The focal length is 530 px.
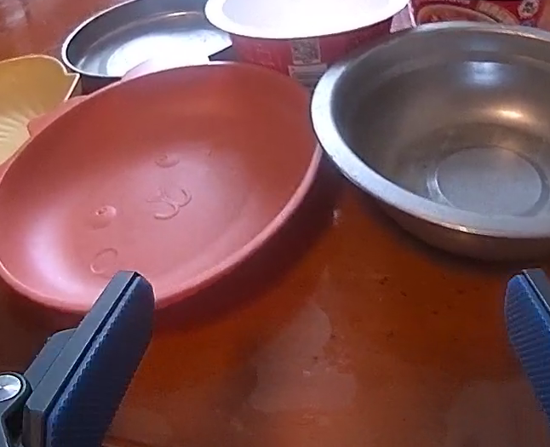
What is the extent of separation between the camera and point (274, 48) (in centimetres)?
23.5

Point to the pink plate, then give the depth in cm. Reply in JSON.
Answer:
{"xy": [149, 188], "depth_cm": 23.5}

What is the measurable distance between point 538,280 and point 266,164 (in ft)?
0.472

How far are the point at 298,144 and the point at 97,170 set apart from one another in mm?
100

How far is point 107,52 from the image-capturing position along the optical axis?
354 millimetres

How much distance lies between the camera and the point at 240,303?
191 mm

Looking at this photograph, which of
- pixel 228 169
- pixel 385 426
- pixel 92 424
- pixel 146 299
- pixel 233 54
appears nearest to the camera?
pixel 92 424

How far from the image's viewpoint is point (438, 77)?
0.234 metres

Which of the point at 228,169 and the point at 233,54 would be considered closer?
the point at 228,169

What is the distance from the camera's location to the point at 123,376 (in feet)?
0.334

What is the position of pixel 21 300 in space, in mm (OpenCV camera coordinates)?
(-107, 35, 203)

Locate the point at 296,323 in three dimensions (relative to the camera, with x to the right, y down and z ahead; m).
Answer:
(0.007, 0.035, 0.181)

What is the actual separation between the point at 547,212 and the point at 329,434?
4.90 inches

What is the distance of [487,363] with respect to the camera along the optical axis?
6.17 inches

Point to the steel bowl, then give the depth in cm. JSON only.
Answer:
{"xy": [494, 137], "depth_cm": 23.0}

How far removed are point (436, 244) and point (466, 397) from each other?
5.5cm

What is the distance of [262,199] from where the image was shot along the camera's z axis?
21.4cm

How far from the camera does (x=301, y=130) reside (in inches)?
8.48

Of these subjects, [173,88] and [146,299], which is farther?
[173,88]
